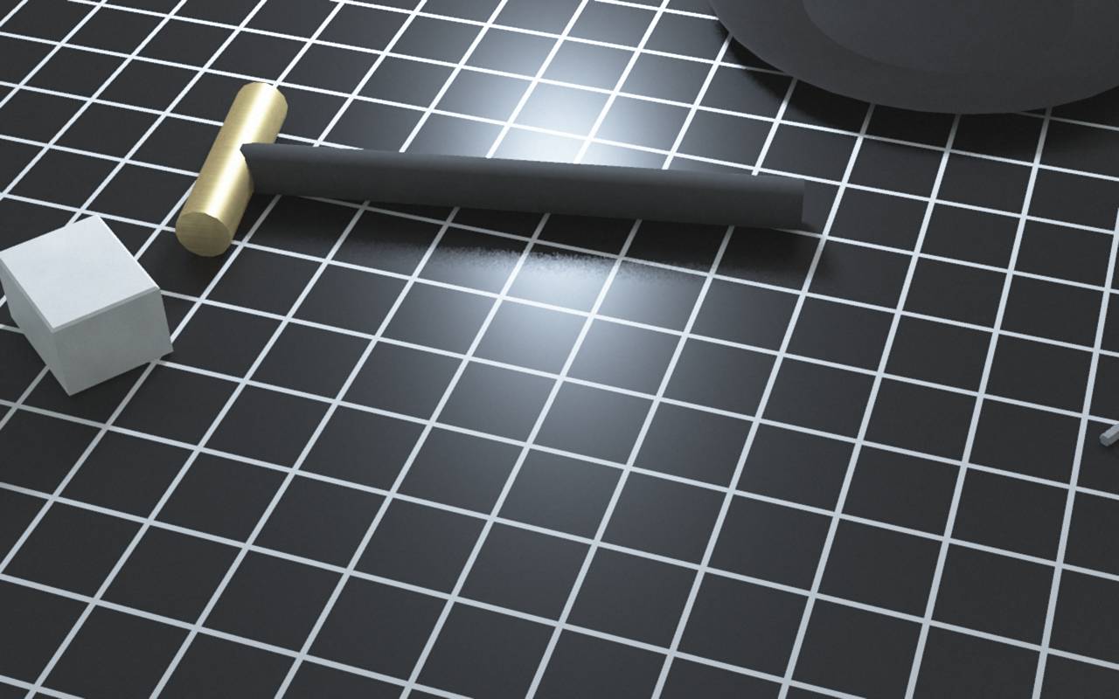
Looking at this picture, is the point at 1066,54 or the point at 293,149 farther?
the point at 1066,54

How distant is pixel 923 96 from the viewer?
934 mm

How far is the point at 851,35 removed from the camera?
99.6 centimetres

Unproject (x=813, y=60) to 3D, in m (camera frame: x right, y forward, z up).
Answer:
(0.135, 0.963, 0.153)

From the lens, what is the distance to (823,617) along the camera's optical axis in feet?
2.28

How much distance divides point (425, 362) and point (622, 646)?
0.598 ft

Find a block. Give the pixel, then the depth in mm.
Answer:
(85,304), 781 mm

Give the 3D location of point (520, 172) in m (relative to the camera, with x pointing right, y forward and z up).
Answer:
(-0.019, 0.872, 0.085)

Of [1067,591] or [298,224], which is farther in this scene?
[298,224]

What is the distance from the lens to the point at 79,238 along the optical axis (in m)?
0.81

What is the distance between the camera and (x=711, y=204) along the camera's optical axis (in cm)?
86.1

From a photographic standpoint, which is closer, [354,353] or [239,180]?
[354,353]

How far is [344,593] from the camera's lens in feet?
2.32

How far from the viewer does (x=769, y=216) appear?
0.86 metres

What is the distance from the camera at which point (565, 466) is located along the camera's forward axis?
0.76 m

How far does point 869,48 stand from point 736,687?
1.442ft

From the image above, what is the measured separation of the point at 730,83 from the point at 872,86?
0.251ft

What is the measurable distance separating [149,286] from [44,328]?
48 millimetres
